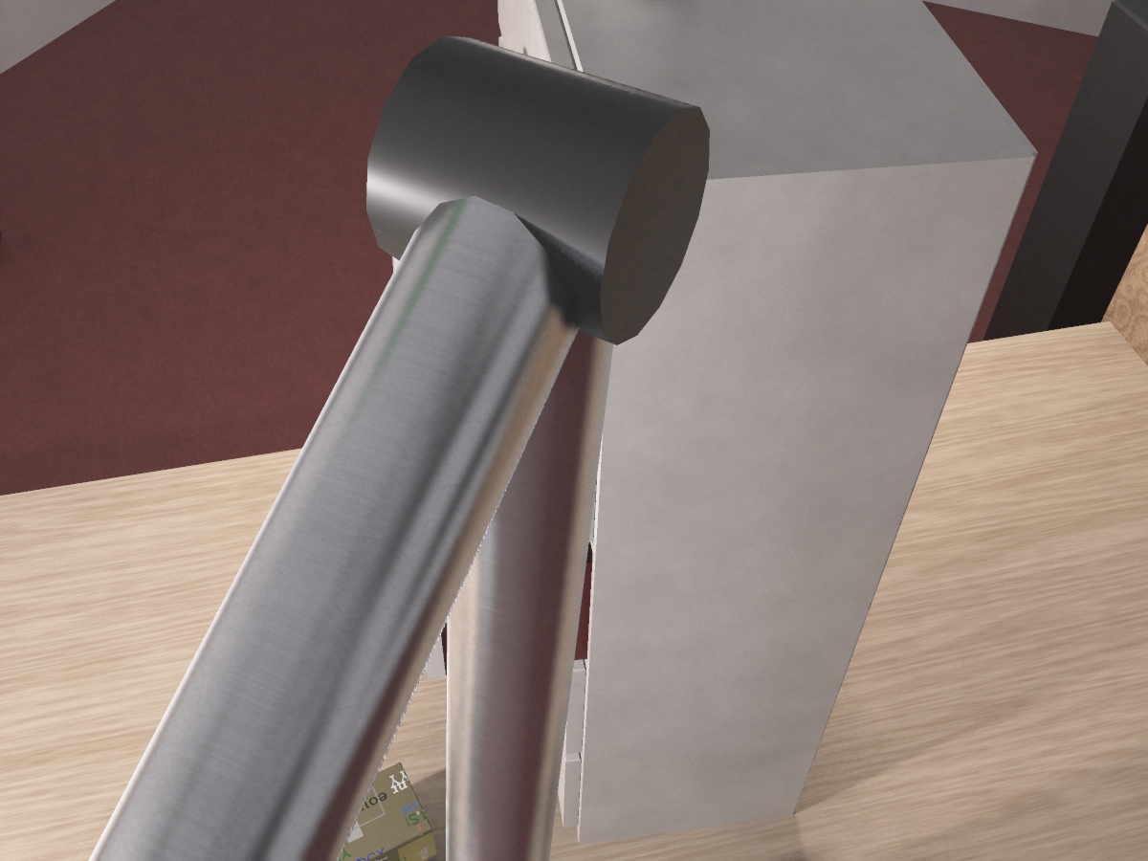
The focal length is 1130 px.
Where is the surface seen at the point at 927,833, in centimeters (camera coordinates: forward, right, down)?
(94.4, 29.5, 33.6)

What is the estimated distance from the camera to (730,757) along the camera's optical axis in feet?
2.81

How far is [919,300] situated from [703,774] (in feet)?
1.54

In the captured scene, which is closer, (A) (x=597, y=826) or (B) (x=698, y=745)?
(B) (x=698, y=745)

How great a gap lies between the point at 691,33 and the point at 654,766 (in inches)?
21.07

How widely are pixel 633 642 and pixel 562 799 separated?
0.26m

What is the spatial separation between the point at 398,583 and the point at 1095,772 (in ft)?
2.97

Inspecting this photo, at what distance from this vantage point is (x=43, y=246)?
8.735 feet

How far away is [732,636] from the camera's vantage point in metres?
0.73

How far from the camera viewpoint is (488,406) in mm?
291

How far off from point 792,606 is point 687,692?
10.9 cm

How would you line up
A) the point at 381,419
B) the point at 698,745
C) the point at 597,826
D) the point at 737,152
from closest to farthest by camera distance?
the point at 381,419, the point at 737,152, the point at 698,745, the point at 597,826

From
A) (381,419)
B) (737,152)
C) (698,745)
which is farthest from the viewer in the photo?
(698,745)

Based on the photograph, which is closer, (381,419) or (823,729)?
(381,419)

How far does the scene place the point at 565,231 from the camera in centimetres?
29.7

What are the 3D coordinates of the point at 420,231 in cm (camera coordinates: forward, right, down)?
(31.4, -4.3, -5.5)

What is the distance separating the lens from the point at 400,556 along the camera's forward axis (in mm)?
275

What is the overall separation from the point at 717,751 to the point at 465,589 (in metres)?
0.48

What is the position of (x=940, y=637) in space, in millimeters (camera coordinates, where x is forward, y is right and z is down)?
(1077, 349, 197)

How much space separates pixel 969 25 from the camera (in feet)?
11.52

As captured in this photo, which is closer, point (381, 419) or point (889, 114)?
point (381, 419)

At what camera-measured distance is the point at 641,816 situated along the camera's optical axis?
35.81 inches

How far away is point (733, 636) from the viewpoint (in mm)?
732
